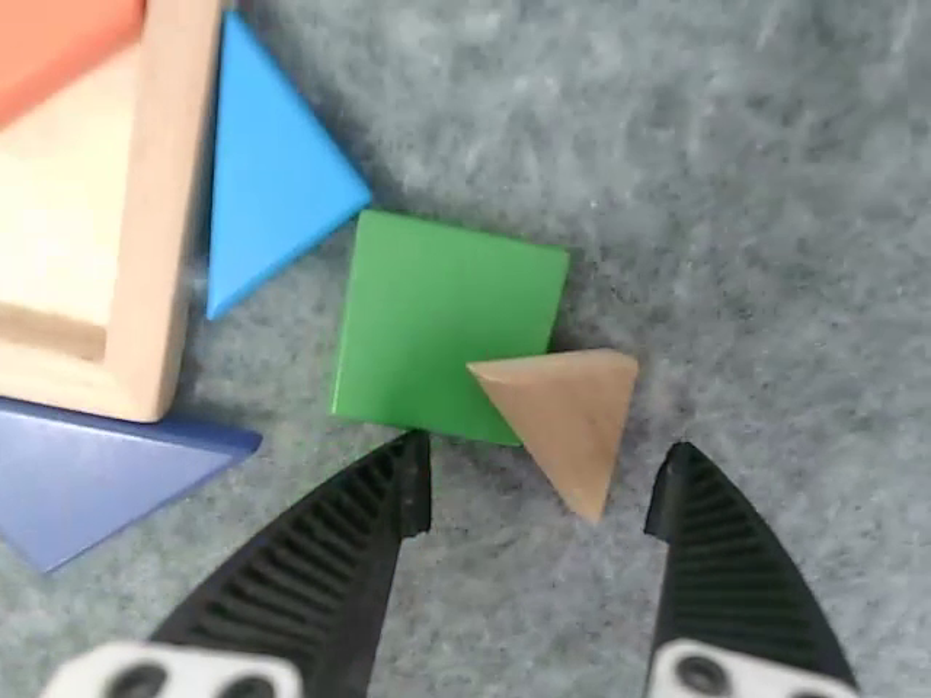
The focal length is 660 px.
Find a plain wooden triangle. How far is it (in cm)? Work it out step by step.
Position in the image: (566, 415)
Endpoints: (525, 447), (638, 365)
Apparent size = √((638 - 525)² + (447 - 365)²) = 140 px
Actual size ≈ 2.5 cm
Depth = focal length · actual size / apparent size = 660 · 2.5 / 140 = 11.8 cm
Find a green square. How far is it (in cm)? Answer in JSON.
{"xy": [448, 325], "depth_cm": 11.6}
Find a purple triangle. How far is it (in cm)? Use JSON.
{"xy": [88, 466], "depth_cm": 11.9}
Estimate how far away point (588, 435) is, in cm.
11.9
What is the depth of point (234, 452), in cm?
12.1
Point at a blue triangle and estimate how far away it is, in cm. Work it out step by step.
Position in the image: (269, 175)
Endpoints: (214, 164), (355, 171)
Apparent size = √((355 - 214)² + (171 - 164)²) = 141 px
Actual size ≈ 2.3 cm
Depth = focal length · actual size / apparent size = 660 · 2.3 / 141 = 10.8 cm
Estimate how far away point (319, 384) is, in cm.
12.5
